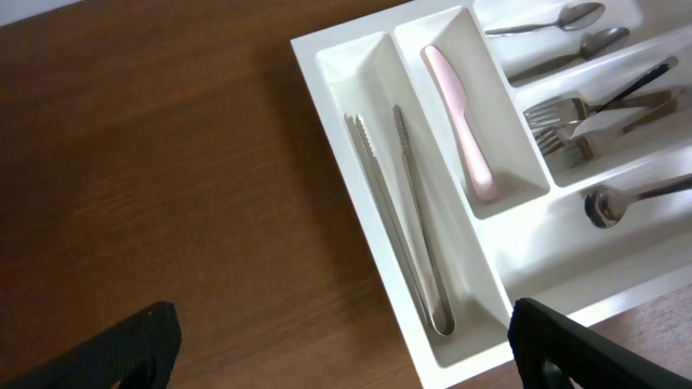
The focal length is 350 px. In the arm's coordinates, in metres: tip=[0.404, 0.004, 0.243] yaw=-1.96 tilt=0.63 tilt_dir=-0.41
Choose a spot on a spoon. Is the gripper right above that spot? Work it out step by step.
Spoon: pixel (577, 16)
Going straight down, the gripper lands at: (342, 273)
Offset right in the picture ≈ 0.258 m
Offset up in the picture ≈ 0.279 m
Picture right, in the arm's axes = (cos(yaw), sin(yaw)) = (cos(-1.96), sin(-1.96)) = (-0.379, -0.925)
Picture up, in the arm's axes = (-sin(yaw), cos(yaw)) = (0.925, -0.379)
Move = offset right * picture right + offset up * picture up = 0.258 * (-0.379, -0.925) + 0.279 * (0.925, -0.379) = (0.160, -0.344) m
Target = tip + move = (0.404, 0.004) + (0.160, -0.344) = (0.564, -0.340) m
Length of the move = sqrt(0.160^2 + (-0.344)^2) = 0.379 m
Lined up (within 0.02 m)? 0.379 >= 0.02, so no
